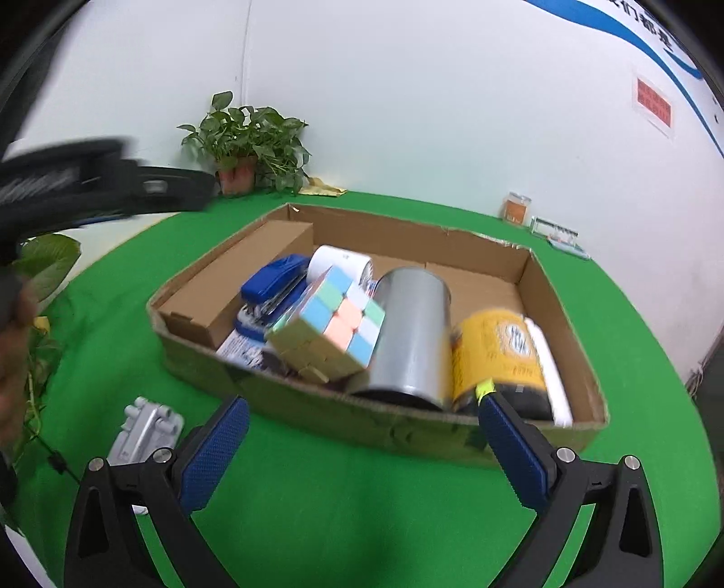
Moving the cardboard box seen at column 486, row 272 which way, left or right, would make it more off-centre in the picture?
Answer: Right
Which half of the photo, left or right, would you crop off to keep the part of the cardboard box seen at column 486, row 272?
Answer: Left
